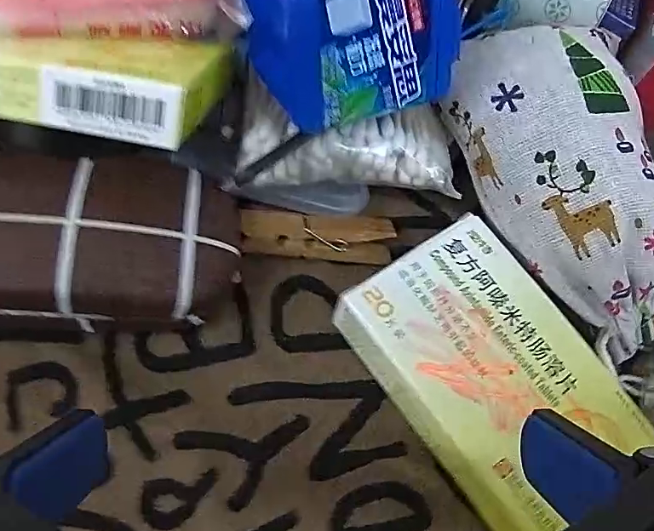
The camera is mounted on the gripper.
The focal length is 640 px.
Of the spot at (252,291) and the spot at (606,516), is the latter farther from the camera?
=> No
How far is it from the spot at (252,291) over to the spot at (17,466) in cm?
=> 9.1
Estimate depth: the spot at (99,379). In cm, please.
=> 15.5
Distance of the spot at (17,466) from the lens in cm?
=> 9.4
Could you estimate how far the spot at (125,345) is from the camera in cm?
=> 16.0
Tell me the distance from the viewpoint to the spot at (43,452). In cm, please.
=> 10.2
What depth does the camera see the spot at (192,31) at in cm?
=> 13.7
